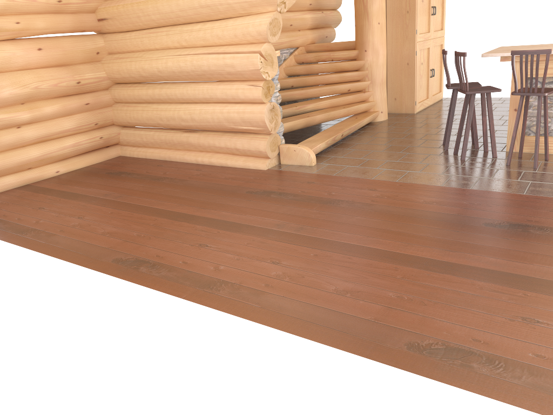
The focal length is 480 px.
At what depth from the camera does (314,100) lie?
27.4ft

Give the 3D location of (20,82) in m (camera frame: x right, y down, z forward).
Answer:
(-3.54, -1.73, 6.61)

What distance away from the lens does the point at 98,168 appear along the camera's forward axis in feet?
24.5

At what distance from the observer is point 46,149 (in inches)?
279

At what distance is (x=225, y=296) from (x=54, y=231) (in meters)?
2.56

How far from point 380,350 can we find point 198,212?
9.61 feet

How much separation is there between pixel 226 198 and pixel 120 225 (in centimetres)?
121

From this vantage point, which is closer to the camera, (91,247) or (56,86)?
(91,247)

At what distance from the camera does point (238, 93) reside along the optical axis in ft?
20.9

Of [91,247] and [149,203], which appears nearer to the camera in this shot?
[91,247]

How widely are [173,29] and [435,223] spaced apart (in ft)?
15.3

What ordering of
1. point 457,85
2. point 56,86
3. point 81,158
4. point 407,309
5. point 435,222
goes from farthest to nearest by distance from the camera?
1. point 81,158
2. point 56,86
3. point 457,85
4. point 435,222
5. point 407,309

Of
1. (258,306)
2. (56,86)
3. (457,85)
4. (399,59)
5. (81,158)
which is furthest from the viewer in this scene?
(399,59)

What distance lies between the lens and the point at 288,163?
21.9 ft

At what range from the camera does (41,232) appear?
16.5 feet

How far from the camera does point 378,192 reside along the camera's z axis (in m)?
5.25

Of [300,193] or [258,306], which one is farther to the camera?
[300,193]

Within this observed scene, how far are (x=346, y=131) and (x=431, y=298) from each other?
4750 millimetres

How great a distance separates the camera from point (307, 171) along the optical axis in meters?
6.29

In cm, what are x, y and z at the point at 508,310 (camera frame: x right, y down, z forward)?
(145, 64, 299)

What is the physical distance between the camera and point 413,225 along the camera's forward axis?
434cm

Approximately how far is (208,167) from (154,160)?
3.85ft

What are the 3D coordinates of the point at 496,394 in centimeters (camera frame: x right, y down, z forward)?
(108, 92, 235)
